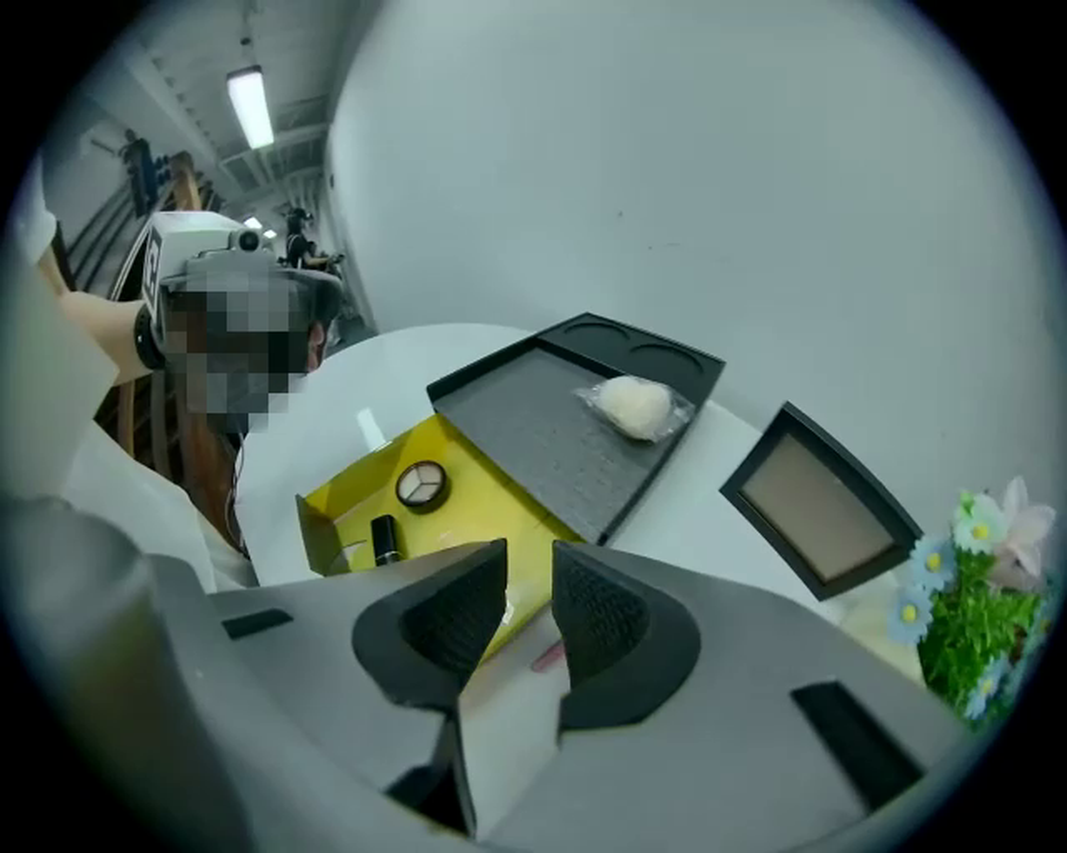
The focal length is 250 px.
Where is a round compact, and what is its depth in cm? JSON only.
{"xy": [424, 483], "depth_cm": 21.6}
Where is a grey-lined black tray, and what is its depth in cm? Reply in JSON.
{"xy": [512, 400], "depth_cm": 23.1}
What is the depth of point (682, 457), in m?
0.250
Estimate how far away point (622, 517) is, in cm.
12.9
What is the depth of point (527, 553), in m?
0.183
